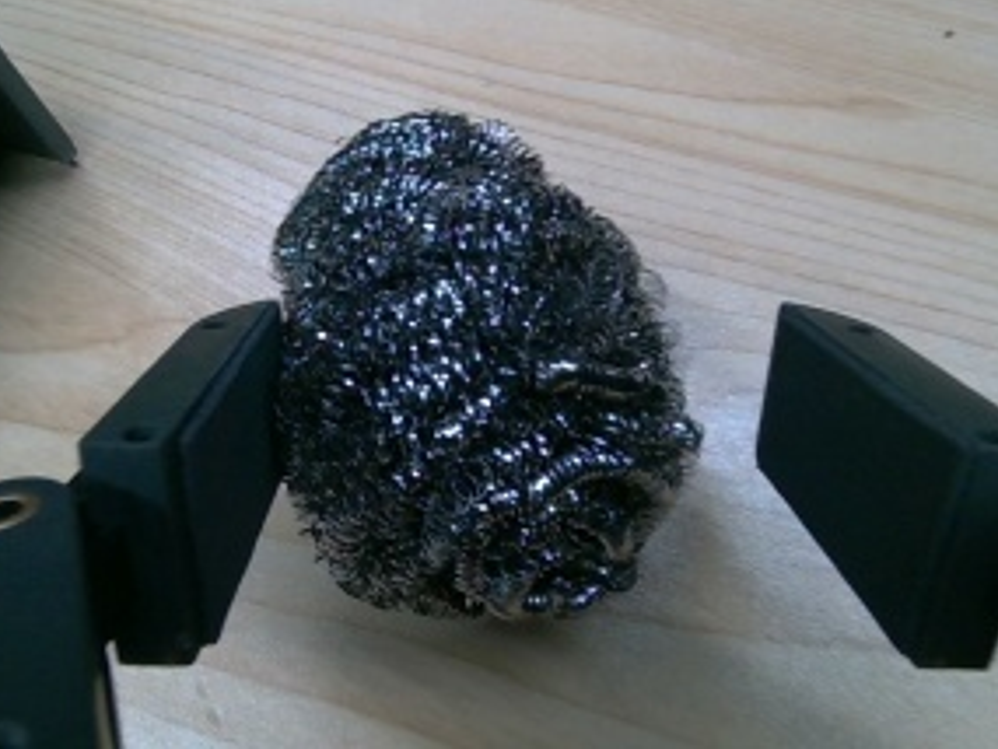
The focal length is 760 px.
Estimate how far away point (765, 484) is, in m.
0.120
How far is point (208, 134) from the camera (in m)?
0.157
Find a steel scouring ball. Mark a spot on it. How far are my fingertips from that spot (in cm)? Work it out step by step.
Where the fingertips would meet: pixel (524, 373), depth: about 11.2 cm
Steel scouring ball: pixel (488, 432), depth: about 7.4 cm
Ahead = object depth - fingertip depth = 7.4 - 11.2 = -3.8 cm
Right of the fingertips: about -0.6 cm
Down from the fingertips: about 0.4 cm
Distance = sqrt(ahead^2 + right^2 + down^2) = sqrt((-3.8)^2 + (-0.6)^2 + 0.4^2) = 3.9 cm
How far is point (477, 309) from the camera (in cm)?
7.8
